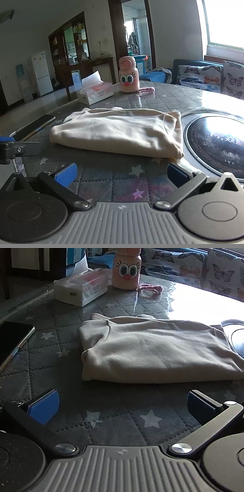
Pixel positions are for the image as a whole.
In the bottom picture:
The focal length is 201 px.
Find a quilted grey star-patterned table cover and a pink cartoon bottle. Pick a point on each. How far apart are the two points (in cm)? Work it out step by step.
Quilted grey star-patterned table cover: at (111, 412), depth ≈ 22.6 cm
Pink cartoon bottle: at (126, 263), depth ≈ 52.3 cm
Offset in the image plane ≈ 30.2 cm
Depth offset = 52.3 − 22.6 = 29.7 cm
Straight-line distance = √(offset in the image plane² + depth offset²) = √(30.2² + 29.7²) = 42.4 cm
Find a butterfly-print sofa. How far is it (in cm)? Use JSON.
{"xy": [224, 272], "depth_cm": 164.3}
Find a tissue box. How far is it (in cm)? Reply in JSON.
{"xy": [82, 286], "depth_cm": 41.9}
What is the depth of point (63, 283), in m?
0.434
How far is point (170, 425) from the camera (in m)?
0.216
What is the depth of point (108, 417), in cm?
22.0
